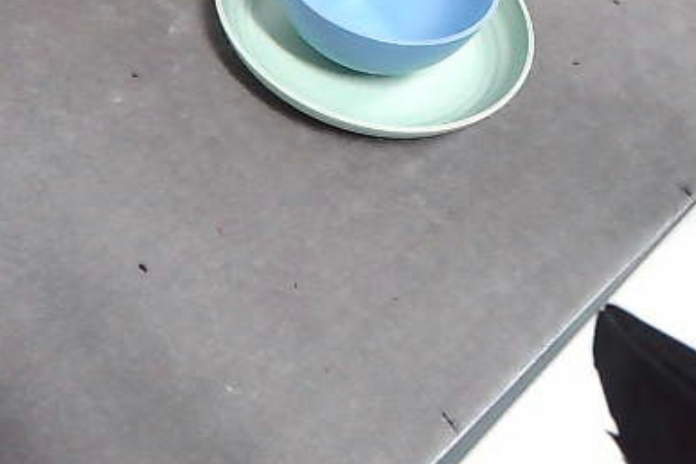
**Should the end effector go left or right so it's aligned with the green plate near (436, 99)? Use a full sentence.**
With the gripper as reference, the green plate sits to the right.

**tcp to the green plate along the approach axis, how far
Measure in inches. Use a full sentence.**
Depth-wise, along the approach, the green plate lies in front of the fingers by 14.1 in.

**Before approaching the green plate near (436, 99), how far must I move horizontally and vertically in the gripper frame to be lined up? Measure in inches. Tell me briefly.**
It's 3.2 in to the right and 3.1 in down.

